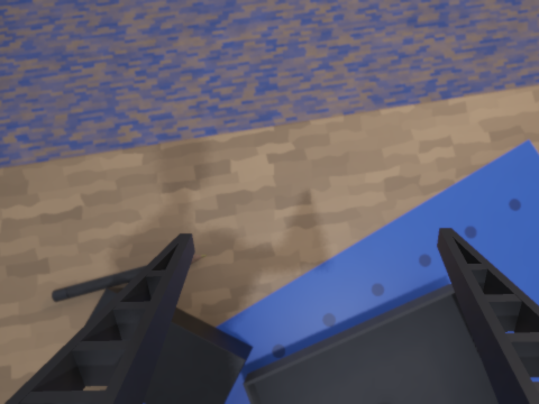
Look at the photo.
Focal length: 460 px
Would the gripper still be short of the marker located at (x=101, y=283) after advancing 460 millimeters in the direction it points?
no

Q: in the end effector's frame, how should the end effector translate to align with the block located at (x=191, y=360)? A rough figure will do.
95 millimeters left, 184 millimeters down

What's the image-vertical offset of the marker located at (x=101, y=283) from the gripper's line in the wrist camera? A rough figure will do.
176 millimeters down

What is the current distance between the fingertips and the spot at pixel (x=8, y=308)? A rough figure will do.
395 millimeters

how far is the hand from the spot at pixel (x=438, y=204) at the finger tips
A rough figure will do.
320 millimeters

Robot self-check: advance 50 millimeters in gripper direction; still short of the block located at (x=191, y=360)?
yes

